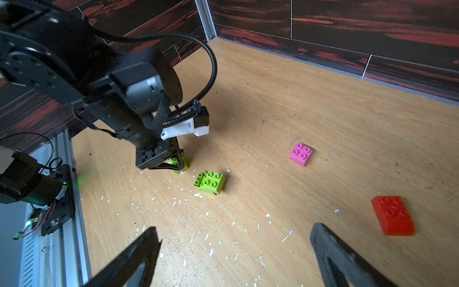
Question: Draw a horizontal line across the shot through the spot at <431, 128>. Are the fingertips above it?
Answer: No.

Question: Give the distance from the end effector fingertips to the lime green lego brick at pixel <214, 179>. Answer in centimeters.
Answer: The gap from the gripper tips to the lime green lego brick at pixel <214, 179> is around 21.9 cm.

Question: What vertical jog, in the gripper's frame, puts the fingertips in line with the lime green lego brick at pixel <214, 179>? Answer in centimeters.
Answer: The up/down move of the end effector in its own frame that lines it up with the lime green lego brick at pixel <214, 179> is 11.2 cm down.

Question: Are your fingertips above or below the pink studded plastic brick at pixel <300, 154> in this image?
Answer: In the image, the fingertips are below the pink studded plastic brick at pixel <300, 154>.

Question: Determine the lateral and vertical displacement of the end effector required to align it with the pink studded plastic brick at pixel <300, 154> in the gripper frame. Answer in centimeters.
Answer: The sideways and vertical offset from the gripper's axis to the pink studded plastic brick at pixel <300, 154> is 13.2 cm to the right and 7.2 cm down.

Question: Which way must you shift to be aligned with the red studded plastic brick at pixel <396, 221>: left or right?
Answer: For alignment with the red studded plastic brick at pixel <396, 221>, the direction of travel is right.

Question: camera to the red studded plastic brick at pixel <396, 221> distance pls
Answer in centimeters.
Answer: Measured from the camera, the red studded plastic brick at pixel <396, 221> is 22.3 cm away.

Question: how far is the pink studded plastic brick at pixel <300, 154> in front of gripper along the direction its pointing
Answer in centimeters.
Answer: In the pointing direction, the distance still to close between the jaws and the pink studded plastic brick at pixel <300, 154> is 20.7 cm.

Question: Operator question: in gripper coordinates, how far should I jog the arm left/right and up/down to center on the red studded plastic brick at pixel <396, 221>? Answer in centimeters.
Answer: In the gripper's own frame, pointing the fingers straight at the red studded plastic brick at pixel <396, 221> calls for a shift of 22.7 cm to the right and 10.4 cm down.

